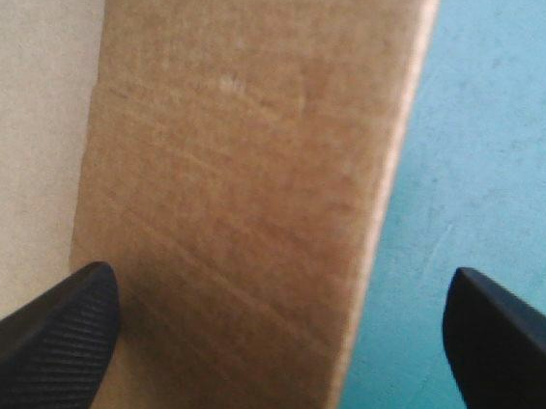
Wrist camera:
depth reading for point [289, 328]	8.3 centimeters
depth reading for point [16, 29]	17.0 centimeters
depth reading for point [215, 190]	10.0 centimeters
